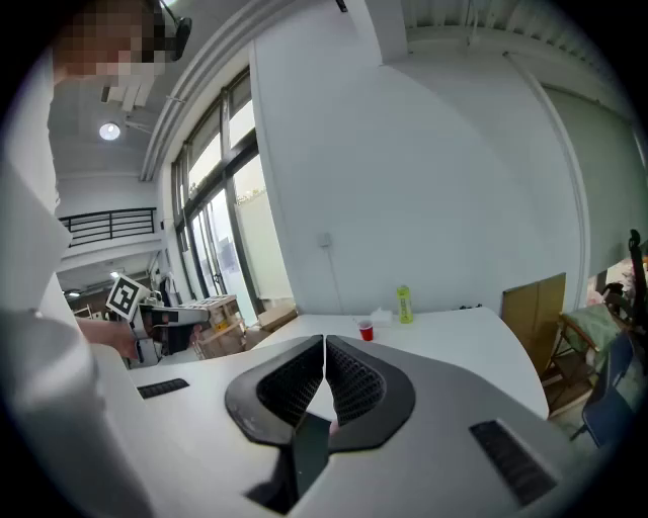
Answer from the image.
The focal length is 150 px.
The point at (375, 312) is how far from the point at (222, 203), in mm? Roughly 2310mm.
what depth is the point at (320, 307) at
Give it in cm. Roughly 109.1cm.
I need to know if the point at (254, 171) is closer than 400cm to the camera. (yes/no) Yes.
